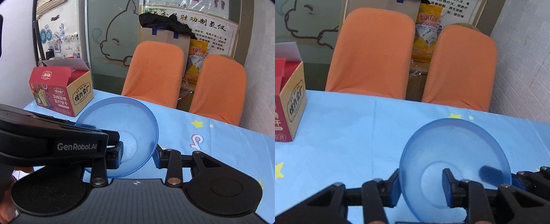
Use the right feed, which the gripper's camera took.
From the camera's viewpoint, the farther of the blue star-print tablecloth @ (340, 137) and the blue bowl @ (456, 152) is the blue star-print tablecloth.
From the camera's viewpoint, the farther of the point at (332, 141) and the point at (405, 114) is the point at (405, 114).
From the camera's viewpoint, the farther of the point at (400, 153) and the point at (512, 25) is the point at (512, 25).
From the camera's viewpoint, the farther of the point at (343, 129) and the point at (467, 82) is the point at (467, 82).
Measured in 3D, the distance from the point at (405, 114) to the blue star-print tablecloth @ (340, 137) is 16 cm.
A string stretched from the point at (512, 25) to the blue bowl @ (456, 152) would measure 118 cm.
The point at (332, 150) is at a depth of 31 cm.
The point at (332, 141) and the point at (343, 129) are 4 cm apart.
